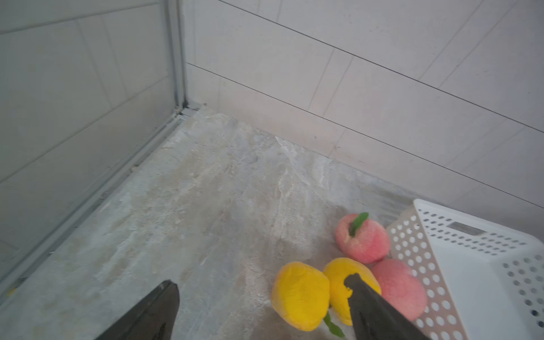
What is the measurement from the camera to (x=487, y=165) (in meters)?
0.42

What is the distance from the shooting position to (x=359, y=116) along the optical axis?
0.42 metres

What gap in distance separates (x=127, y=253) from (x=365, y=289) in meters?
0.28

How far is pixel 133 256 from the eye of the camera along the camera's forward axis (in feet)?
0.80

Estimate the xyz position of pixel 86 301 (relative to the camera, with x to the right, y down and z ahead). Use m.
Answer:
(-0.195, 0.127, 0.206)

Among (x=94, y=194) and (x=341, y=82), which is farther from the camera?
(x=341, y=82)

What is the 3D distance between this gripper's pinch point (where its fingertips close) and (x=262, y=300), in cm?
18.2

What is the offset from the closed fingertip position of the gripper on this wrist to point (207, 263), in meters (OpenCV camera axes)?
(-0.079, 0.060, 0.163)

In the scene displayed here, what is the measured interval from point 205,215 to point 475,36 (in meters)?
0.51

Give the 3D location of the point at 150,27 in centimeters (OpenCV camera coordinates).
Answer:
(-20.0, -24.4, 33.1)

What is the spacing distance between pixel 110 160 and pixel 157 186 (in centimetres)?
10.4

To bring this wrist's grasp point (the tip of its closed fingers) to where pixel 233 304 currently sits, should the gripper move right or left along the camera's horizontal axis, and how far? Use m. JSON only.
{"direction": "left", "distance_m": 0.040}

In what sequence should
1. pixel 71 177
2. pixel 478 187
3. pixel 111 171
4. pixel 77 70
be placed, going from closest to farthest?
pixel 77 70
pixel 71 177
pixel 111 171
pixel 478 187

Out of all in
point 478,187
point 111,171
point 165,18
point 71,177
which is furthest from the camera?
point 478,187

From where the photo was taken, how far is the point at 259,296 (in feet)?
0.82

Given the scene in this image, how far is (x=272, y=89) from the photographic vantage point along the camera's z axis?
0.43m

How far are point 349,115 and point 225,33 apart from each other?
307mm

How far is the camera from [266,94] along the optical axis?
1.428 ft

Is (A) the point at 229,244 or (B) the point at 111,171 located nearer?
(A) the point at 229,244

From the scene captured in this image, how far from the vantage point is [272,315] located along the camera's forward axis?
0.788ft

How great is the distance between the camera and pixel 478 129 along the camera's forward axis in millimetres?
382

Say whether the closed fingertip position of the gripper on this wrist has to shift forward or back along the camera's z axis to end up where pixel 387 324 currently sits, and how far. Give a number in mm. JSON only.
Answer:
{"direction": "back", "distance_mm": 33}

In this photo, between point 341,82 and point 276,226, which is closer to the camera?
point 276,226

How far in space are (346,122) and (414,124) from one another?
14.1cm

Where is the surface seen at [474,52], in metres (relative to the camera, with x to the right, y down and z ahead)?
(0.352, -0.196, 0.320)

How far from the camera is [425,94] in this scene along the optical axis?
0.38 meters

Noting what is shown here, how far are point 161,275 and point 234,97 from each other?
1.213ft
